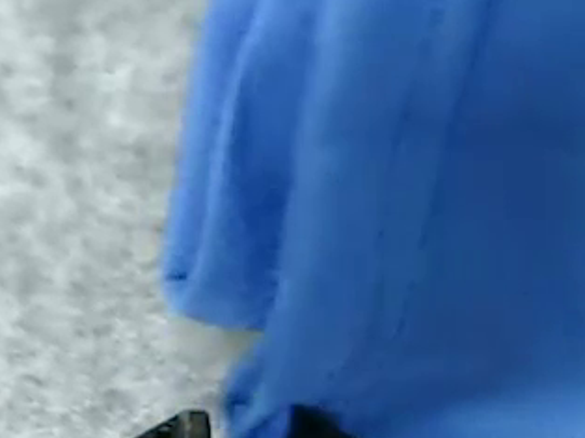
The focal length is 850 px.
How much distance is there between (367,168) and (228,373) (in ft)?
0.129

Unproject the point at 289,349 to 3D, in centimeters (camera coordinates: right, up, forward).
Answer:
(0.0, -1.9, 12.2)

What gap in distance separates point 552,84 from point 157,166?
50mm

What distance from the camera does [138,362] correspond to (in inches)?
4.96

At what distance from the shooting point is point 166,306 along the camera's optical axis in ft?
0.397

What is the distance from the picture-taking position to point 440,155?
11.2cm

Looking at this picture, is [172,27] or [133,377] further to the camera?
[133,377]

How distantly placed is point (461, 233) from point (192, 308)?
3.9 centimetres

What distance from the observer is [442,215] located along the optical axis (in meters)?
0.117

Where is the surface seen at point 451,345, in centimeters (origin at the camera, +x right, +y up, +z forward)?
(2.4, -1.9, 12.8)

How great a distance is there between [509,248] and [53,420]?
0.074m

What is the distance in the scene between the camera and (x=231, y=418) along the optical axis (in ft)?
0.426

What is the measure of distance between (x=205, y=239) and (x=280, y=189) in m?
0.012

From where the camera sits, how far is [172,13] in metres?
0.100

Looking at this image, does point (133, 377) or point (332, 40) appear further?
point (133, 377)

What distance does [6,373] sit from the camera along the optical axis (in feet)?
0.410

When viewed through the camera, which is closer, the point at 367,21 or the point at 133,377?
the point at 367,21

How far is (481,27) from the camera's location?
103 mm

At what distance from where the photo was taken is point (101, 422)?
0.432 ft

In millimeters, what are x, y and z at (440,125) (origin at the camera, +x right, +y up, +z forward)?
(19, 12, 110)

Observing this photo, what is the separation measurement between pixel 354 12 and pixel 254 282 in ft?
0.130
